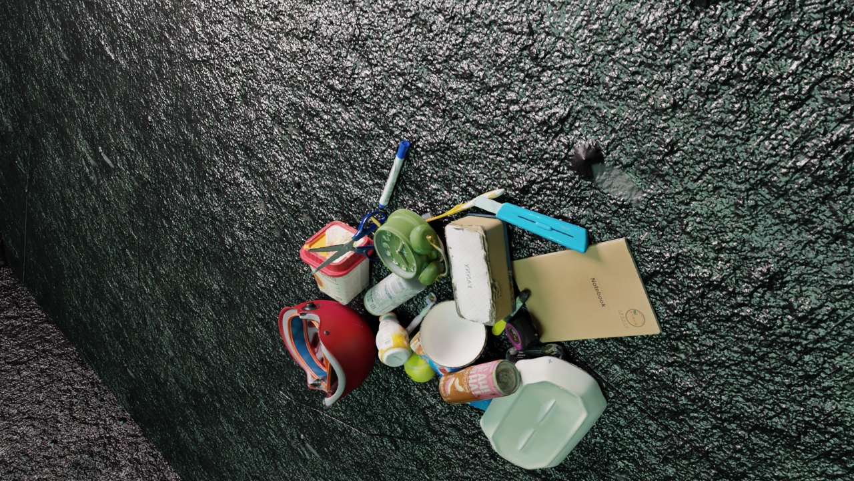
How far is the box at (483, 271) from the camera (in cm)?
97.5
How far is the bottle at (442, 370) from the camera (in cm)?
112.1
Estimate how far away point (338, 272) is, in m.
1.13
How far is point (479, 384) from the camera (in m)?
0.99
